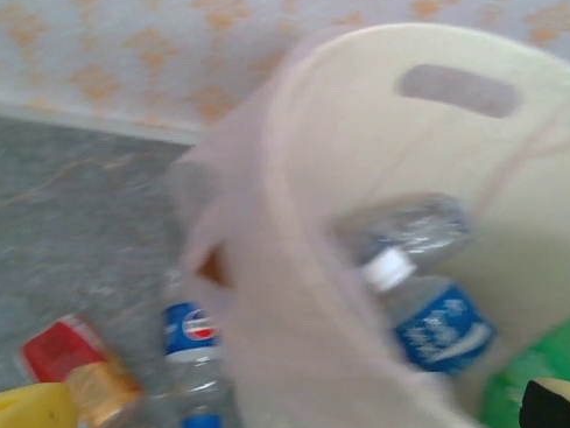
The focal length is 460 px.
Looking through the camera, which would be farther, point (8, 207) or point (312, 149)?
point (8, 207)

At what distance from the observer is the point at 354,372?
14.0 centimetres

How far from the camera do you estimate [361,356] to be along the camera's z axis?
14.0 centimetres

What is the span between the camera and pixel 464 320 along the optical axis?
29.0 cm

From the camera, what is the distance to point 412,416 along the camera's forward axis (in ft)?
0.442

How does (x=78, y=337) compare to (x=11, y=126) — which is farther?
(x=11, y=126)

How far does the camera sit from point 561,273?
33.3 centimetres

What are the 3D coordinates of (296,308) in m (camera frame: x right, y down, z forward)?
(0.004, 0.032, 0.153)

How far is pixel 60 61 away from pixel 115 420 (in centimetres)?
41.7

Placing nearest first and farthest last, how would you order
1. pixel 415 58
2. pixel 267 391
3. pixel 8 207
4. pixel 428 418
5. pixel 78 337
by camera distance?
pixel 428 418 → pixel 267 391 → pixel 415 58 → pixel 78 337 → pixel 8 207

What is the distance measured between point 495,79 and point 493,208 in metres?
0.108

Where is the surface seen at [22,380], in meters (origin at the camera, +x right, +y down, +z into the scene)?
(-0.225, 0.143, 0.384)

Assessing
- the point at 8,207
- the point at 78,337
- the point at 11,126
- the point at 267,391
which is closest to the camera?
the point at 267,391

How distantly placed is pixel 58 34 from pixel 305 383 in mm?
518

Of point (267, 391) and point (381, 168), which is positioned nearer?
point (267, 391)

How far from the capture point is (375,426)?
14.1cm

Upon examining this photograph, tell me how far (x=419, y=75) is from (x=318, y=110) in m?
0.080

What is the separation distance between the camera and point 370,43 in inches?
10.64

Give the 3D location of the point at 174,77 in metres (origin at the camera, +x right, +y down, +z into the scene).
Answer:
(-0.134, -0.164, 0.562)

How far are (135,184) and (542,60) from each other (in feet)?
1.375

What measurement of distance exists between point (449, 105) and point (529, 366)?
0.182 meters

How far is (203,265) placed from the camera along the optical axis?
0.260 m

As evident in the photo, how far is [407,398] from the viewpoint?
0.441ft
